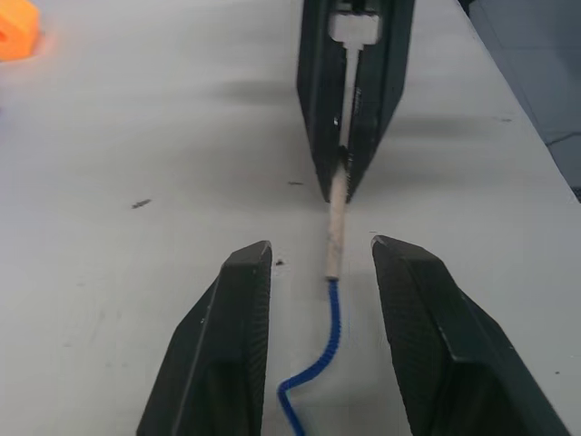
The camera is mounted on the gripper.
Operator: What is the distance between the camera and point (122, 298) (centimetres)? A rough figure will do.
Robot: Approx. 12 cm
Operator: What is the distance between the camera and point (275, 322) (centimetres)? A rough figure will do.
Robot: Approx. 11 cm
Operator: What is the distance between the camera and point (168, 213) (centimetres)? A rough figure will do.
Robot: Approx. 14 cm
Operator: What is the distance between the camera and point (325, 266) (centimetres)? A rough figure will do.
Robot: Approx. 12 cm
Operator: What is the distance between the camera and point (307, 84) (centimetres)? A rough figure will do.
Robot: Approx. 11 cm
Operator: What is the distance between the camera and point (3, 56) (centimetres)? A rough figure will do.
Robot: Approx. 21 cm
